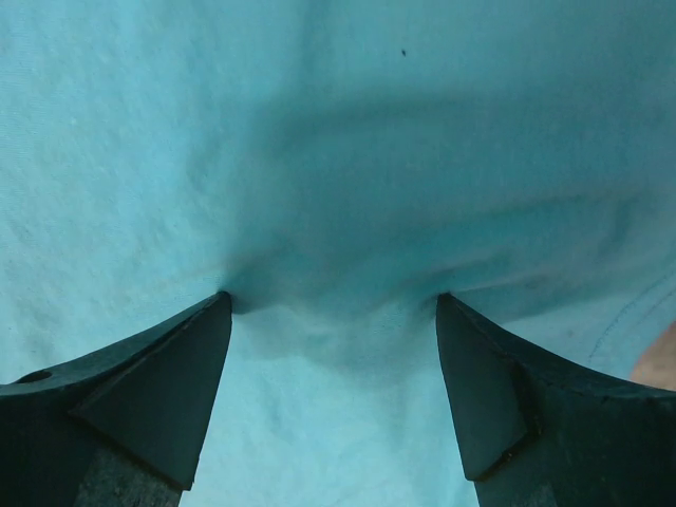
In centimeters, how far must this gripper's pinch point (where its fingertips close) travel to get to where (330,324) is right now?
1.3

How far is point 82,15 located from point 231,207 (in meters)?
0.060

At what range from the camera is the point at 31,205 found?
0.424ft

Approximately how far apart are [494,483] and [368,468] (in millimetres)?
146

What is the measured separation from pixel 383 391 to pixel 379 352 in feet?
0.082

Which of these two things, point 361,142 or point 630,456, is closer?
point 630,456

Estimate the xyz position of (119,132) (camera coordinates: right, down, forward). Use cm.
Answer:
(-6.4, -3.3, 11.6)

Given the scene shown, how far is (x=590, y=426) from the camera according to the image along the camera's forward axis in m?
0.054

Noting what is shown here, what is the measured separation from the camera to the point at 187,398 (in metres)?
0.109

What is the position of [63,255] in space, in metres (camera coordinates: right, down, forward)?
(-0.096, 0.001, 0.140)

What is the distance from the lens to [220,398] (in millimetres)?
185

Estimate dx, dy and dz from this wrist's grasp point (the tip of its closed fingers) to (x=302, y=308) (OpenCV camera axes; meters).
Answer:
(-0.011, 0.003, 0.004)

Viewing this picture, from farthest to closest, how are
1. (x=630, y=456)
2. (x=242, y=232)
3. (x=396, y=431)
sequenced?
(x=396, y=431) → (x=242, y=232) → (x=630, y=456)

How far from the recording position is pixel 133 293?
15.0 centimetres

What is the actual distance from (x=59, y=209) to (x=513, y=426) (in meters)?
0.141

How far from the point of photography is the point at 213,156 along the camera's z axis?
0.120 m

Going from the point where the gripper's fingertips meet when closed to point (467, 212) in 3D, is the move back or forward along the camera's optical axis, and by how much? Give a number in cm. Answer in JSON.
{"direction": "back", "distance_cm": 2.0}

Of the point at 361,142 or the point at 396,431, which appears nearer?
the point at 361,142

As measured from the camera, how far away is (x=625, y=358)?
167mm

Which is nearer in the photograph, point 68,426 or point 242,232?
point 68,426

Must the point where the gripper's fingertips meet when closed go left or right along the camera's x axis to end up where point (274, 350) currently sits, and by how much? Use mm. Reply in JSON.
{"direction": "left", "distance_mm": 24}

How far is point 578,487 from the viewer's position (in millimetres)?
62

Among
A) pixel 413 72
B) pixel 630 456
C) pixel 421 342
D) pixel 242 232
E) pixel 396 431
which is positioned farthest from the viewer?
pixel 396 431

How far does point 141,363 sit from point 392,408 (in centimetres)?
13.0

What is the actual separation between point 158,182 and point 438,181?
0.084 meters

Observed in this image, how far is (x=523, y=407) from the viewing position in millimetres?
74

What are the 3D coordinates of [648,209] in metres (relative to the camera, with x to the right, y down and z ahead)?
(0.094, -0.013, 0.128)
